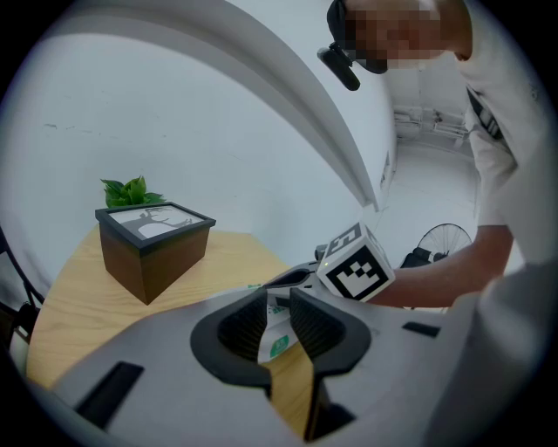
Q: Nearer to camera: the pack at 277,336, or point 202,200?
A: the pack at 277,336
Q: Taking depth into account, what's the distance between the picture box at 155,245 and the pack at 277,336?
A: approximately 22 centimeters
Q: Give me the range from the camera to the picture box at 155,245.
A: approximately 14 centimeters
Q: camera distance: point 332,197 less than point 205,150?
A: nope
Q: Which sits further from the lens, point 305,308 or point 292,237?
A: point 292,237
